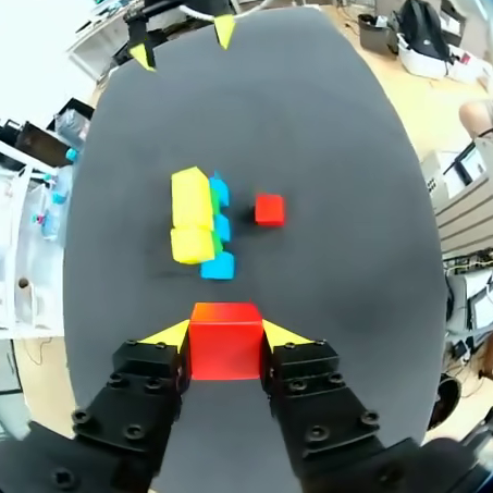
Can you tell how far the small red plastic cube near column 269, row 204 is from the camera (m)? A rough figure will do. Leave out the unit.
0.26

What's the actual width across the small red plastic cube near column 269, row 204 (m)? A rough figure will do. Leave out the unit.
0.03

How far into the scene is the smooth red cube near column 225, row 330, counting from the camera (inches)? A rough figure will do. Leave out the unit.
3

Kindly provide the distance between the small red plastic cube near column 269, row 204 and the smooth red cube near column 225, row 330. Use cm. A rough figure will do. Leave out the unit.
20

